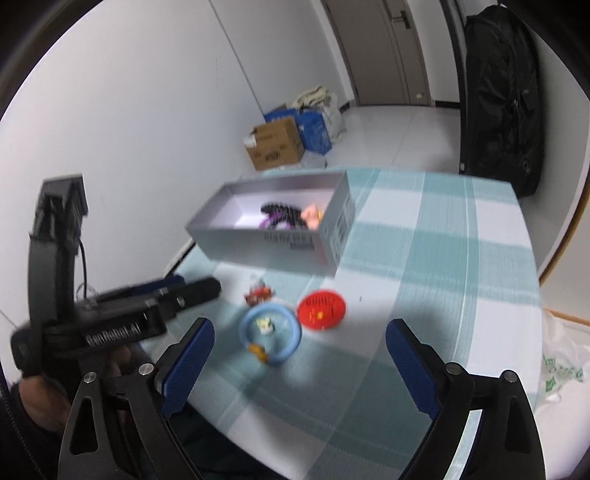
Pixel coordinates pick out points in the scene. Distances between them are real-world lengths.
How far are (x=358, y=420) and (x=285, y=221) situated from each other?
0.721ft

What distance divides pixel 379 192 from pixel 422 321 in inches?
7.41

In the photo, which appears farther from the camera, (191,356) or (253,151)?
(253,151)

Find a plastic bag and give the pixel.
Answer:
[561, 366]

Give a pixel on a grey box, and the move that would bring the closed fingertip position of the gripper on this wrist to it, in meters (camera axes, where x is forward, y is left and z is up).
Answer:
(273, 244), offset (0.078, 0.026, 0.048)

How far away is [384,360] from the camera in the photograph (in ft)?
0.482

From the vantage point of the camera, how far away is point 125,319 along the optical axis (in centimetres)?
8.7

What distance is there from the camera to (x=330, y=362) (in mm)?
160

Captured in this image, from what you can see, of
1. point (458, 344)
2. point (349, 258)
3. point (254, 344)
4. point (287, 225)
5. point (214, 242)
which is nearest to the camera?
point (458, 344)

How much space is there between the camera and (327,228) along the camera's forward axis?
188mm

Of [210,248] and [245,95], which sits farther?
[245,95]

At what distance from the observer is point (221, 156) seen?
1.059 m

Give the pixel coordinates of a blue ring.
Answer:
[271,332]

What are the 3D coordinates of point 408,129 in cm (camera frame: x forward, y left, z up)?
(134.0, -78.2, 92.4)

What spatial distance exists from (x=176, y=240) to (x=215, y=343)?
93.6 cm

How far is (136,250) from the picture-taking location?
80.4cm

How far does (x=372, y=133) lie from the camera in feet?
4.673

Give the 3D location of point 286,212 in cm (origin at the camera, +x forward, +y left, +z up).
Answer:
(26.4, 1.7, 5.2)

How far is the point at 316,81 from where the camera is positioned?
155.1 cm

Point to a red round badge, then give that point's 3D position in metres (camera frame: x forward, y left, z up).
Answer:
[322,309], at (0.188, -0.018, -0.045)

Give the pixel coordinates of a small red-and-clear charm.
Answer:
[258,292]

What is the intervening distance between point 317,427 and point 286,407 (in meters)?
0.029
